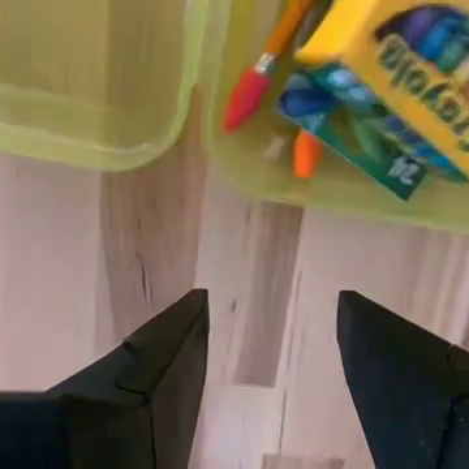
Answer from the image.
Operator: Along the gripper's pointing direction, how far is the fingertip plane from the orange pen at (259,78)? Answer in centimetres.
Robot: Approximately 7.8 centimetres
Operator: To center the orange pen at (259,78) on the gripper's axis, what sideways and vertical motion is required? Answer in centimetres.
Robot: Left: 0.4 centimetres; up: 5.8 centimetres
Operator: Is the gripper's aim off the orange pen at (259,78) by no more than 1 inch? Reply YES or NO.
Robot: NO
